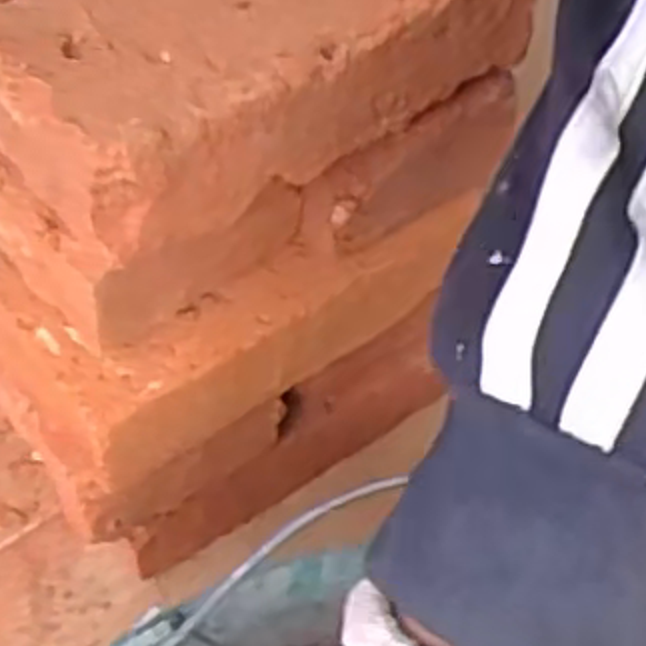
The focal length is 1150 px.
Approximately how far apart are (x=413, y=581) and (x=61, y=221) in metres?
0.21

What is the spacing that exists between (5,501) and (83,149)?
259 millimetres

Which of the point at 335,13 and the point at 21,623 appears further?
the point at 21,623

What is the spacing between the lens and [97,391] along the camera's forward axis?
414 millimetres

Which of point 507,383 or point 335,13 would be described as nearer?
point 507,383

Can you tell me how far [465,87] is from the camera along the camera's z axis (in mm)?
440

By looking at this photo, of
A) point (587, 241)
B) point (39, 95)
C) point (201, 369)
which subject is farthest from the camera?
point (201, 369)

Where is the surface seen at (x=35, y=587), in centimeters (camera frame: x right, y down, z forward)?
(-13.2, 12.0, 52.7)

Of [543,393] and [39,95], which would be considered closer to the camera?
[543,393]

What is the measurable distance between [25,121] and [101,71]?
31 millimetres

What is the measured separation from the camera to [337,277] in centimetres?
45.1

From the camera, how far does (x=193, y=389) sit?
427 mm

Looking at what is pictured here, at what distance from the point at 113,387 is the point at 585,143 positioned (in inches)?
9.78

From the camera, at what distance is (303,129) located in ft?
1.25

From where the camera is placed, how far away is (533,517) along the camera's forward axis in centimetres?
22.1

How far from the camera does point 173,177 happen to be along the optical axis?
1.173 ft

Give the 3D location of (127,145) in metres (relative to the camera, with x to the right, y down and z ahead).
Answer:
(-0.059, -0.054, 0.344)

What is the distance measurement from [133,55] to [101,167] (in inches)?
1.87

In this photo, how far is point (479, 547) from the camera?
0.23 meters

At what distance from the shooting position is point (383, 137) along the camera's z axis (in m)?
0.42

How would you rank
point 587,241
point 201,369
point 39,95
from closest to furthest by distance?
point 587,241, point 39,95, point 201,369

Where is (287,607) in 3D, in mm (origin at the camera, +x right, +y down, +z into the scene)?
(-12, 89, 367)

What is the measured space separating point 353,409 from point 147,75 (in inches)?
9.09
